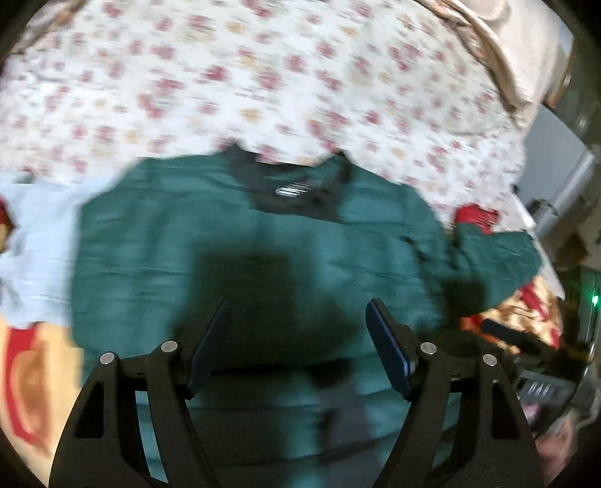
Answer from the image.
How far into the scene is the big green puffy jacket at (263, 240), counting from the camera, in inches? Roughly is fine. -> Roughly 9 in
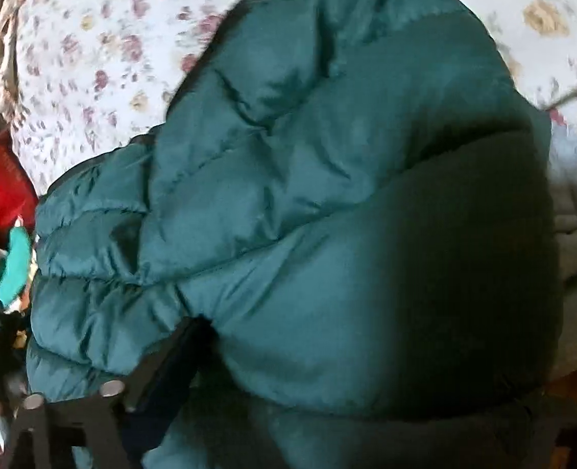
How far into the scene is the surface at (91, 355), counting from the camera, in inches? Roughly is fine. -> Roughly 5 in
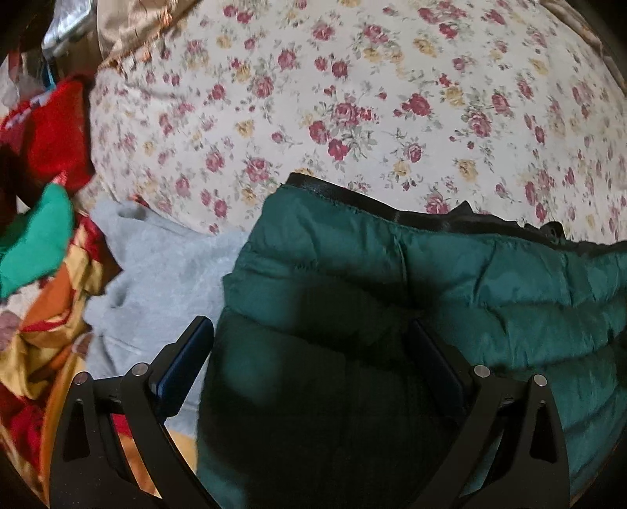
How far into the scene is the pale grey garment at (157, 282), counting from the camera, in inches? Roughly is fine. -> Roughly 9 in
